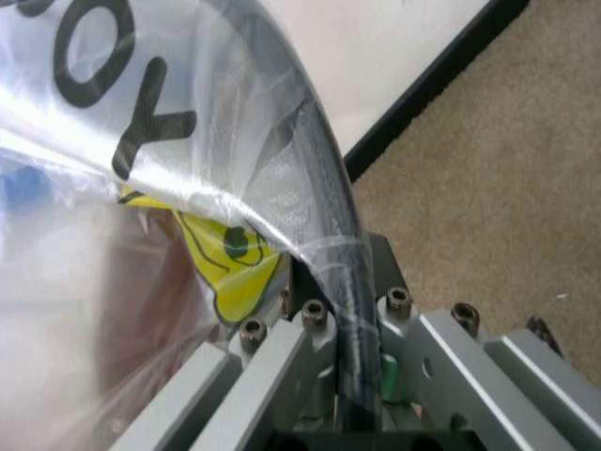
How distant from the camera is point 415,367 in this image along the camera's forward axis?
3.16 inches

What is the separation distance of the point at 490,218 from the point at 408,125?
18.8 centimetres

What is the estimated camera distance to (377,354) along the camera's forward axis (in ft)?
0.281

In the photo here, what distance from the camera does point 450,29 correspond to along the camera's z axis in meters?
0.468

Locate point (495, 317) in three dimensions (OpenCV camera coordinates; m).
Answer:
(0.241, 0.081, 0.368)

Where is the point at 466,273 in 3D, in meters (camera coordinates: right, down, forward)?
(0.225, 0.046, 0.406)

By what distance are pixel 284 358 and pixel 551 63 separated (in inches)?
21.41

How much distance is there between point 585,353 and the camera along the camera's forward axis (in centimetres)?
30.9

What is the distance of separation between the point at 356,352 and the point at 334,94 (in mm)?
423

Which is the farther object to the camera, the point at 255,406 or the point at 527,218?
the point at 527,218

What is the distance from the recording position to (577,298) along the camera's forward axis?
328 millimetres

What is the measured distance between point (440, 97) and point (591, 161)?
21.6 cm

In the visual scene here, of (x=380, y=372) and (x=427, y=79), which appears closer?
(x=380, y=372)

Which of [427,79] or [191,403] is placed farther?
[427,79]

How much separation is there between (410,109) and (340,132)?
0.417 ft

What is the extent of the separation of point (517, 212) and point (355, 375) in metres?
0.410

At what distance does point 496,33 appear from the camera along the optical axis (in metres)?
0.484

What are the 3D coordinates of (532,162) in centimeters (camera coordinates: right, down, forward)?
(31.1, -6.6, 39.9)

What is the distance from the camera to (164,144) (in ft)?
0.285

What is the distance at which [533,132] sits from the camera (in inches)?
16.15

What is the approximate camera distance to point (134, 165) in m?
0.088

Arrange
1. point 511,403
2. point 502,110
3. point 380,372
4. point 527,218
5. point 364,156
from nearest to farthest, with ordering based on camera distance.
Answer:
point 511,403, point 380,372, point 527,218, point 502,110, point 364,156

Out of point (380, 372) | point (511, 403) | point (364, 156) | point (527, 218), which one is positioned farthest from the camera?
point (364, 156)
